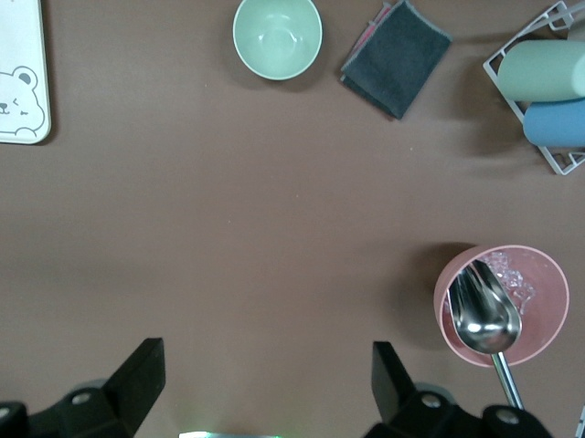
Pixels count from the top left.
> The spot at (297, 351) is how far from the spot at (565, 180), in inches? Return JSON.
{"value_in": 21.2}
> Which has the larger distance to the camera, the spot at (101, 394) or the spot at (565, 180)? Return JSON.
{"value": "spot at (565, 180)"}
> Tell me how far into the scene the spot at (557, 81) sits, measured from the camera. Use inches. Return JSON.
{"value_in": 16.5}
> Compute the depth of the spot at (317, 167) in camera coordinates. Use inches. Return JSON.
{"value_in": 22.2}
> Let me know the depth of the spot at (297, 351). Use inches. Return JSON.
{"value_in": 24.6}
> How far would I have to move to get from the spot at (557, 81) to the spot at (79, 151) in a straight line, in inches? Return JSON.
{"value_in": 26.1}
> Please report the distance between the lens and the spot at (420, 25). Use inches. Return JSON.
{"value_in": 20.2}
